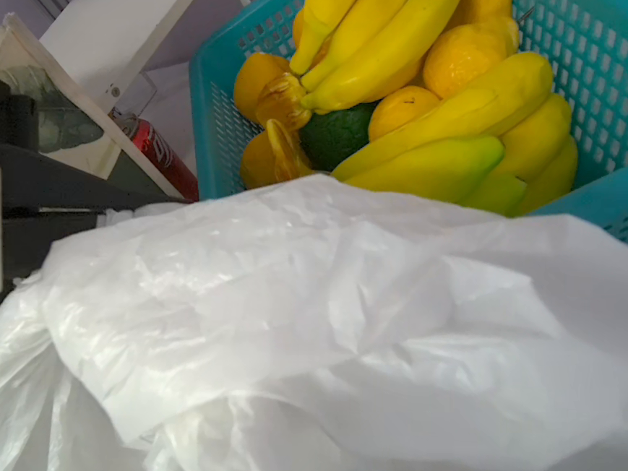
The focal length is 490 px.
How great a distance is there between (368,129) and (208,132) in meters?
0.13

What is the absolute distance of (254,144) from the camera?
368mm

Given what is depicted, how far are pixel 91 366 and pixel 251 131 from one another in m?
0.38

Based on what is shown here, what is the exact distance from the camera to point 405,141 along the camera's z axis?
0.971 ft

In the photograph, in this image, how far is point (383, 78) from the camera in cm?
30.5

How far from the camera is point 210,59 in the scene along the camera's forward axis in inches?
18.35

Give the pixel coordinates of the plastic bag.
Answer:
(453, 373)

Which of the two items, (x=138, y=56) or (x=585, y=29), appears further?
(x=138, y=56)

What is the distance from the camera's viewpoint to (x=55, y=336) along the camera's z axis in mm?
110

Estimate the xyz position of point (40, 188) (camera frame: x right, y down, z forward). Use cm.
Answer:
(-10.1, -1.6, 16.4)

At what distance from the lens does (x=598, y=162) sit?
1.078ft

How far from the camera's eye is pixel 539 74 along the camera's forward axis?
0.30m

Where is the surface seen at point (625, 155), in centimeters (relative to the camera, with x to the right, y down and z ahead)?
(17.0, -4.2, 30.4)

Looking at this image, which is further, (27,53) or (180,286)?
(27,53)

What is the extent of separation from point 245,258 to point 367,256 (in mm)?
26

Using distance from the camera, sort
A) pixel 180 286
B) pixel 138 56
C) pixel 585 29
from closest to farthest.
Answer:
pixel 180 286 < pixel 585 29 < pixel 138 56

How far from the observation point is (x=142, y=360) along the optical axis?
98 millimetres

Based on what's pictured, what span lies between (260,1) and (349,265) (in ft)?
1.40
